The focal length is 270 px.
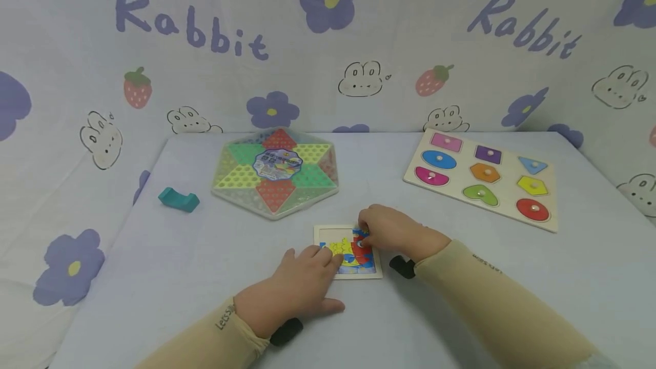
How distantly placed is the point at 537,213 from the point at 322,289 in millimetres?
449

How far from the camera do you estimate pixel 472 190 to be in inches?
21.87

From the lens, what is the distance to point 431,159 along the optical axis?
612 mm

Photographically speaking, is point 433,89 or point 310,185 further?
point 433,89

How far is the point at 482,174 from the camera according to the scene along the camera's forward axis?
589mm

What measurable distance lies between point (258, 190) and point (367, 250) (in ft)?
0.80

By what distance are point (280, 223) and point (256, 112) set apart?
0.31 m

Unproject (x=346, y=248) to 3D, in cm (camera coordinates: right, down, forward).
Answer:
(4.1, 12.5, 46.3)

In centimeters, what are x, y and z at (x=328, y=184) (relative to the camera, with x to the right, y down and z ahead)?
(1.2, 0.3, 54.6)

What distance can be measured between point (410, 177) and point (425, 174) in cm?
3.9

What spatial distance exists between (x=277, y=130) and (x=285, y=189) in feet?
0.69

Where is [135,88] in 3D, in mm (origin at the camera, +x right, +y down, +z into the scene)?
(-364, -205, 520)

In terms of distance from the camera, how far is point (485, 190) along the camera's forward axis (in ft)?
1.83

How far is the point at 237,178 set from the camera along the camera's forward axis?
55.0 centimetres

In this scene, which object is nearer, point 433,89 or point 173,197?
point 173,197

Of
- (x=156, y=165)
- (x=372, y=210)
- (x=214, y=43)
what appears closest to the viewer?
(x=372, y=210)

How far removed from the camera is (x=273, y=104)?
0.62m

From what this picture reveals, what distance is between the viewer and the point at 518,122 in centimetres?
68.6

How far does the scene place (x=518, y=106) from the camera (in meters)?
0.65

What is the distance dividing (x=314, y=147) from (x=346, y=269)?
315 millimetres

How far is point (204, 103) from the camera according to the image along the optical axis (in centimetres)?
60.3

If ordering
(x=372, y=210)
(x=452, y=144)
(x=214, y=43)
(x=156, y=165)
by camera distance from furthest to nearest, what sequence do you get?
(x=452, y=144) → (x=156, y=165) → (x=214, y=43) → (x=372, y=210)

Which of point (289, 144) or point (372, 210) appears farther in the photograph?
point (289, 144)
